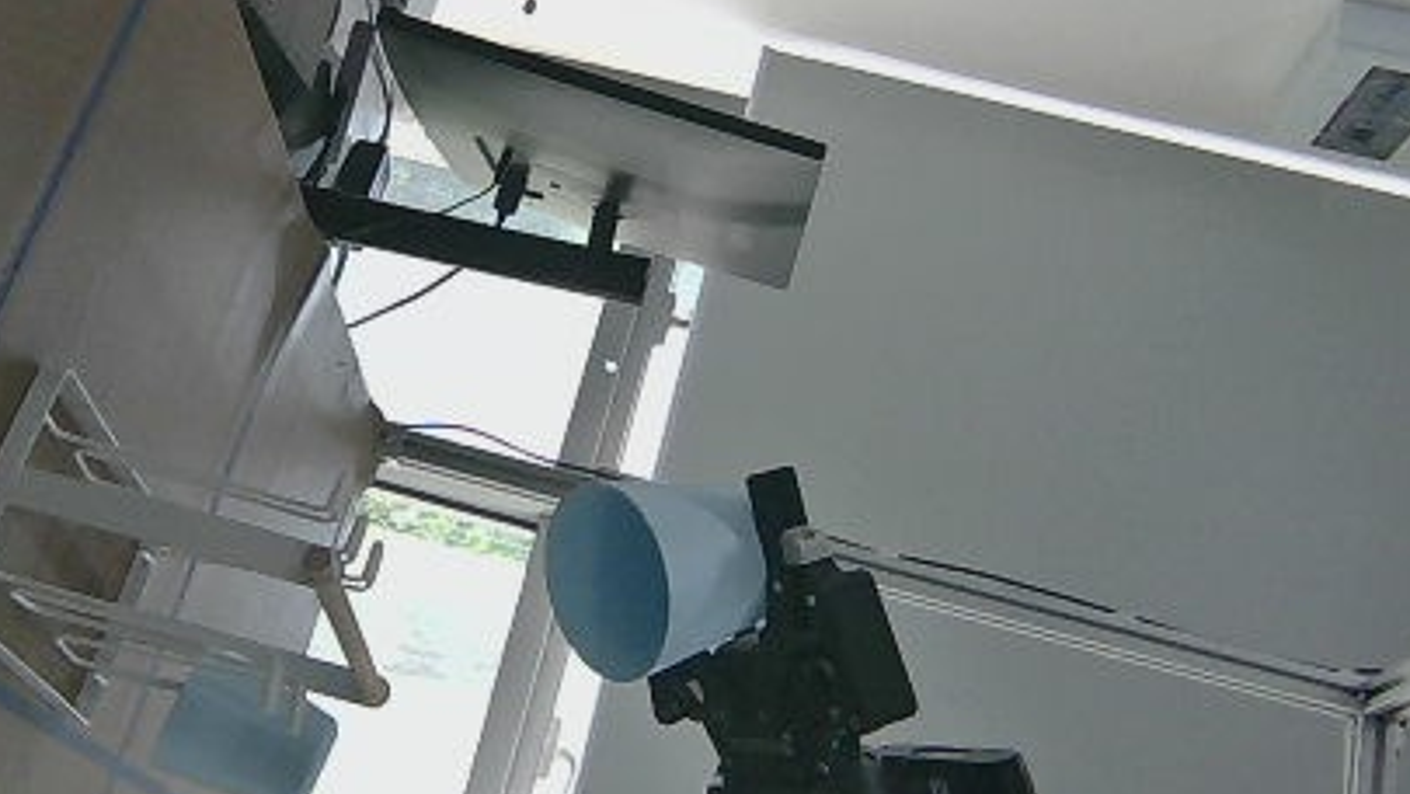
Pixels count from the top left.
- How broad is the light blue IKEA cup near 659,569?
A) 54 mm
B) 92 mm
- B
